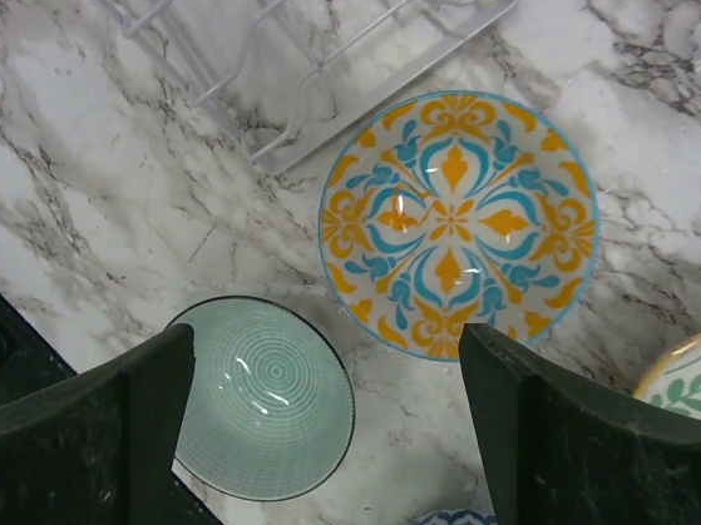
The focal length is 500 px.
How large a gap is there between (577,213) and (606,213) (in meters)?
0.055

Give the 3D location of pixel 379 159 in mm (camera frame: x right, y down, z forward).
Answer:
(14, -49, 239)

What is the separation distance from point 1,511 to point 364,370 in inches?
9.46

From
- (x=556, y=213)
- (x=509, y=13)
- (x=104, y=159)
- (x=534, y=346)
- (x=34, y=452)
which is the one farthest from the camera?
(x=104, y=159)

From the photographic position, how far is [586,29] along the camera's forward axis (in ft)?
0.793

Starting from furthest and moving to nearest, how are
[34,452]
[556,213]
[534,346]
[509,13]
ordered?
[534,346] → [509,13] → [556,213] → [34,452]

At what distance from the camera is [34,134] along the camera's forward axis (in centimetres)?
31.1

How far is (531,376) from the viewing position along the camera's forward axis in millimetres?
98

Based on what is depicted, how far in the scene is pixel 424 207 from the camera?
0.263 metres

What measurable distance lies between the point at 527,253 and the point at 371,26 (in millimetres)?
143

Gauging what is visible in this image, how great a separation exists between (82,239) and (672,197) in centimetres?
34.4

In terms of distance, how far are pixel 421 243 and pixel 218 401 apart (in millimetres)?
150

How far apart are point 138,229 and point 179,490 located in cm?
18.2

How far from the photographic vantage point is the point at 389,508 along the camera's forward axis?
30.9 centimetres

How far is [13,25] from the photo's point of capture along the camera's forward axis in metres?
0.301

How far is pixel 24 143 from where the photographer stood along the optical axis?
31.4 centimetres

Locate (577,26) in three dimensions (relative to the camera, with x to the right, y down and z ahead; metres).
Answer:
(0.112, -0.116, 0.242)

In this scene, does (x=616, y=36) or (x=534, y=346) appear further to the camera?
(x=534, y=346)

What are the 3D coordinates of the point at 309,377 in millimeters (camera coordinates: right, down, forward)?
(-24, 66, 281)

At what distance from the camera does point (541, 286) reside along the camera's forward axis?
9.05 inches

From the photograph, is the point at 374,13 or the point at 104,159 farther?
the point at 104,159

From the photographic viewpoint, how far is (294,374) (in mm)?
286
